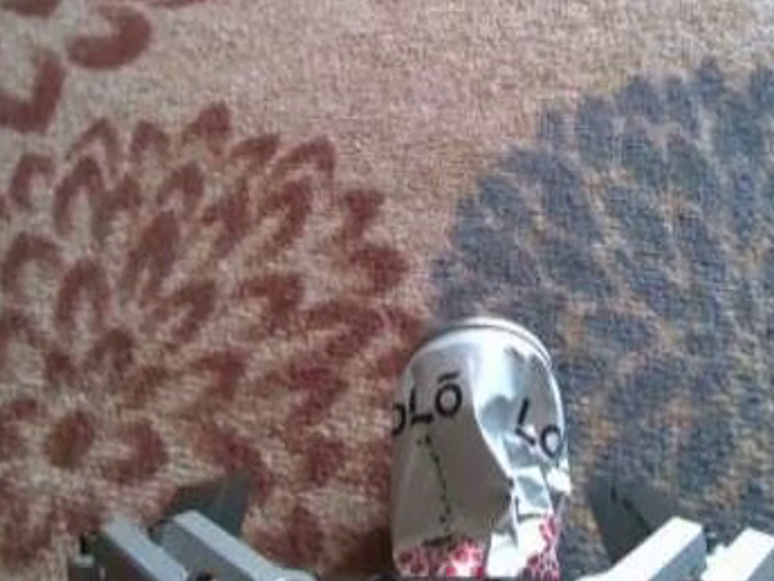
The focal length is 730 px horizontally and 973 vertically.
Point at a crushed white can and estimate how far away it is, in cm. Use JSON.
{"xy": [476, 458], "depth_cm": 20.7}
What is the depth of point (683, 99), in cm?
33.9
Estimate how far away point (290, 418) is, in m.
0.281
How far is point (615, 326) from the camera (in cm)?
28.0
